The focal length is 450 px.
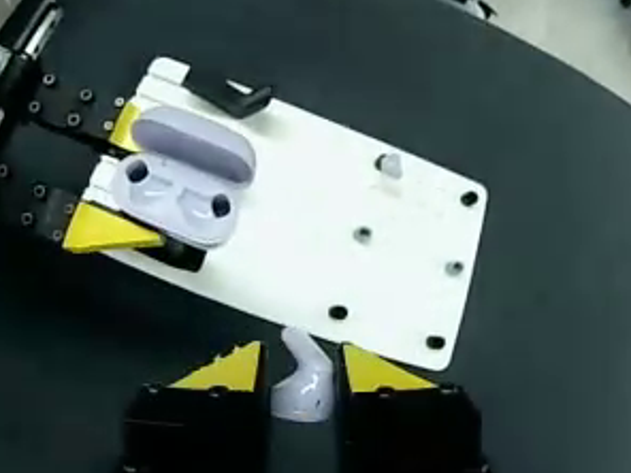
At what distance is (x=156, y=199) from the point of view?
0.15m

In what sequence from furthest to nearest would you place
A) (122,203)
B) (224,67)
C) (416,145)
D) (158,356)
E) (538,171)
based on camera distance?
(538,171) > (416,145) > (224,67) > (158,356) > (122,203)

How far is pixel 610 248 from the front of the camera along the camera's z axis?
403 millimetres

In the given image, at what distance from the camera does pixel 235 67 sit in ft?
1.14

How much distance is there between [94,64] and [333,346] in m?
0.29

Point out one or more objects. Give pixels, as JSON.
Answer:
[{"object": "white earbud", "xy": [299, 388]}]

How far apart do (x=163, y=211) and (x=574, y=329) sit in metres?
0.39

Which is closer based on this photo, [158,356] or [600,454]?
[158,356]

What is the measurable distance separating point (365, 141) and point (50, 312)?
0.903 feet

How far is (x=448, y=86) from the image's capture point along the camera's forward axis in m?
0.39

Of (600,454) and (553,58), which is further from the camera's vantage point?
(553,58)

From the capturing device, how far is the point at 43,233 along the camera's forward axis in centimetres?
14.8

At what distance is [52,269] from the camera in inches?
11.27

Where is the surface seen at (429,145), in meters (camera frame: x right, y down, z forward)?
(0.099, -0.076, 0.373)

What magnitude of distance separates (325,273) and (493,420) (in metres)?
0.20

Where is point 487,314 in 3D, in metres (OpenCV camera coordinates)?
(0.143, 0.068, 0.356)

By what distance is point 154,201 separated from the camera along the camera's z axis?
15.4 centimetres

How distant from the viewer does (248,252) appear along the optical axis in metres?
0.31
